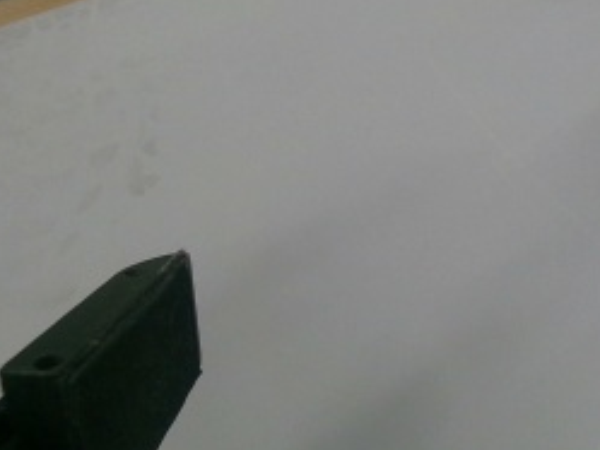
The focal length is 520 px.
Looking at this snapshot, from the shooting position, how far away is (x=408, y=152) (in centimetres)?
20.9

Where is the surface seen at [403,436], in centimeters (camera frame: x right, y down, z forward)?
(2.9, 5.9, 14.0)

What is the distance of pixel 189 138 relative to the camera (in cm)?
24.0

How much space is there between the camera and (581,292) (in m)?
0.156

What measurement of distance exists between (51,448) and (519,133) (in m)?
0.194

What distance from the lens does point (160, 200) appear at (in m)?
0.218

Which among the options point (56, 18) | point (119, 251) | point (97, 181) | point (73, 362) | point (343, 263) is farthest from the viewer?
point (56, 18)

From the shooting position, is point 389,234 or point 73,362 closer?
point 73,362

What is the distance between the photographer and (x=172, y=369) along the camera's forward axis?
0.089 meters

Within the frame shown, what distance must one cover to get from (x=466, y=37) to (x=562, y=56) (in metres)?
0.047

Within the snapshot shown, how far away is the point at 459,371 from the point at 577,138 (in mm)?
111

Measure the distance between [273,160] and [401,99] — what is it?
2.49 inches

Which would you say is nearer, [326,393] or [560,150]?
[326,393]

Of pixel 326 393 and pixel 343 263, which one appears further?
pixel 343 263

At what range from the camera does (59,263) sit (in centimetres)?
20.7

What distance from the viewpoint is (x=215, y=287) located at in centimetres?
18.6

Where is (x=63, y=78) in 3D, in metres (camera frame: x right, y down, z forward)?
(-0.120, -0.075, 0.289)

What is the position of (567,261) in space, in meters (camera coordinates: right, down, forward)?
(0.089, 0.012, 0.164)

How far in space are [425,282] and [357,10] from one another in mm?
176

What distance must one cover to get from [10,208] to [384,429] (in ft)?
0.588

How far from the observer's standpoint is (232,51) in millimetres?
278

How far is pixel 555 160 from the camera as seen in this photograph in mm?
192

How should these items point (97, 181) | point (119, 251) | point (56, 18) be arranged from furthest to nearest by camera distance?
point (56, 18), point (97, 181), point (119, 251)
